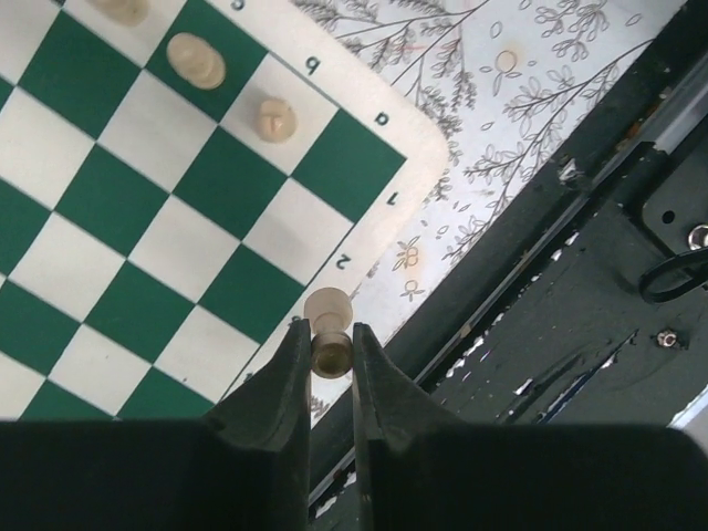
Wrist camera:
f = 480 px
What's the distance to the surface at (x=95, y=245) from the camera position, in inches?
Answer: Close to 8.2 in.
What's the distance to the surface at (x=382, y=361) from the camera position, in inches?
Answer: Close to 4.2 in.
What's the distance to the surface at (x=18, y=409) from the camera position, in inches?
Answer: Close to 8.8 in.
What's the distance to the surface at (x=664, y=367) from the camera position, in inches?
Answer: Close to 9.8 in.
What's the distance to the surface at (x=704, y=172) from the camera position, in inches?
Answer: Close to 8.7 in.
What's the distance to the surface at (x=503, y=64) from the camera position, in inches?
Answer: Close to 8.2 in.
